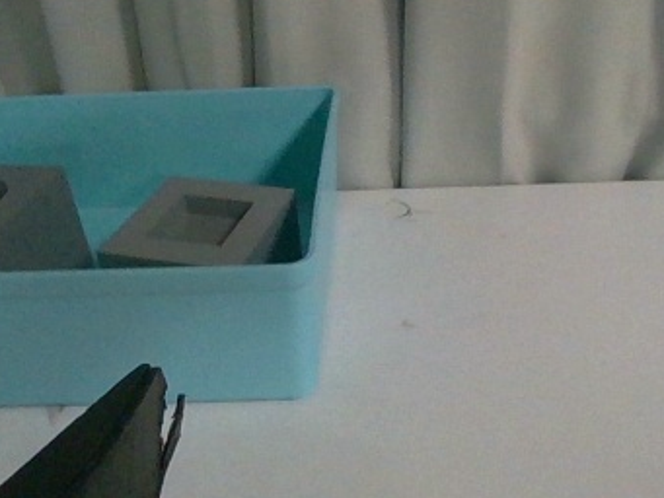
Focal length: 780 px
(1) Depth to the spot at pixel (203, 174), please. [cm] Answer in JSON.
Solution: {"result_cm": 62.6}
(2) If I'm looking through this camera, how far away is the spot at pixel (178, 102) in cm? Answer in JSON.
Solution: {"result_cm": 59.2}
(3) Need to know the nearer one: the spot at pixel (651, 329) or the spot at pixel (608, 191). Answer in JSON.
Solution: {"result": "spot at pixel (651, 329)"}
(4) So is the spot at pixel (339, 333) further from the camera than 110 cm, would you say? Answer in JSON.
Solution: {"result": false}
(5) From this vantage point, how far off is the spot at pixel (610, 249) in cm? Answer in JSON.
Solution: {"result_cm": 56.3}
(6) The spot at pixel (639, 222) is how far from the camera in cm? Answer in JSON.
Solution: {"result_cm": 58.9}
